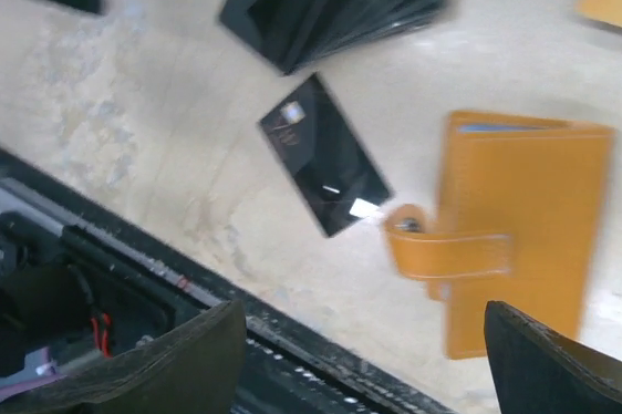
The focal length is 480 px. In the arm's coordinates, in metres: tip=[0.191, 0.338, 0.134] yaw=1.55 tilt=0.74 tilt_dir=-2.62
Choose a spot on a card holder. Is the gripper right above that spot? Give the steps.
Card holder: pixel (503, 249)
Going straight down, the gripper lands at: (430, 265)
Gap right in the image ≈ 0.027 m
Gap up in the image ≈ 0.006 m
Image right, in the arm's axes = (cos(yaw), sin(yaw)) = (cos(1.55), sin(1.55)) = (0.021, 1.000)
Image up, in the arm's axes = (-sin(yaw), cos(yaw)) = (-1.000, 0.021)
Move = gap right * image right + gap up * image up = 0.027 * (0.021, 1.000) + 0.006 * (-1.000, 0.021) = (-0.005, 0.027) m
Goal = tip + move = (0.191, 0.338) + (-0.005, 0.027) = (0.186, 0.365) m
Length of the move = sqrt((-0.005)^2 + 0.027^2) = 0.027 m
Lined up (within 0.02 m)? 0.027 >= 0.02, so no
